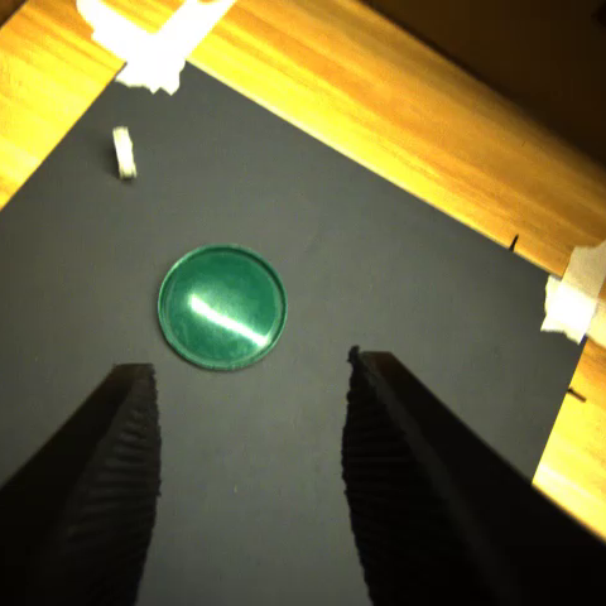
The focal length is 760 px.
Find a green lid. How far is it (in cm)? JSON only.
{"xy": [221, 308], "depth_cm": 39.6}
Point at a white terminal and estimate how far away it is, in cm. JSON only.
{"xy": [128, 152], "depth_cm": 39.3}
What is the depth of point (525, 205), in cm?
43.8
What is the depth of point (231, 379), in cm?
38.7
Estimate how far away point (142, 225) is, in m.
0.404
